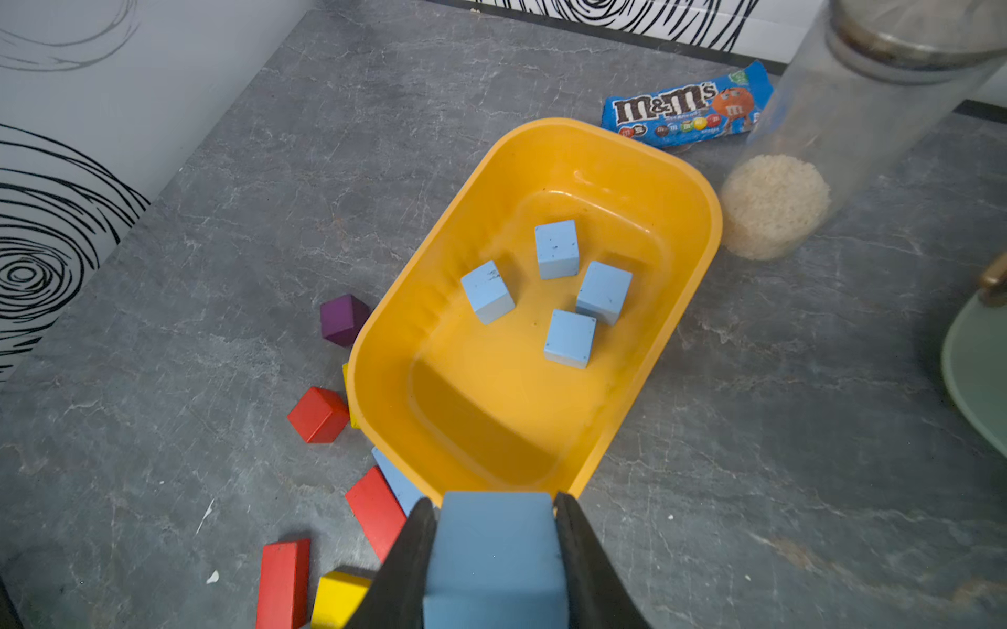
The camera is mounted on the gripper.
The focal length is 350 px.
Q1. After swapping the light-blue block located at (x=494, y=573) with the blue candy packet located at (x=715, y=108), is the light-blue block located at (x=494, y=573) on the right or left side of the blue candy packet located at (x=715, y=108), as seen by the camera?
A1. right

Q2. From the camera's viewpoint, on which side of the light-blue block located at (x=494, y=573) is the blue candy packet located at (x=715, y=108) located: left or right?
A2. right

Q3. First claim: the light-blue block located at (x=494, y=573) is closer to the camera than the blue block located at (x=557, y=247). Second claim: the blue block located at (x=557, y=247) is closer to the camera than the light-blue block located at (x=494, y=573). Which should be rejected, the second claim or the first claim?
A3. the second claim

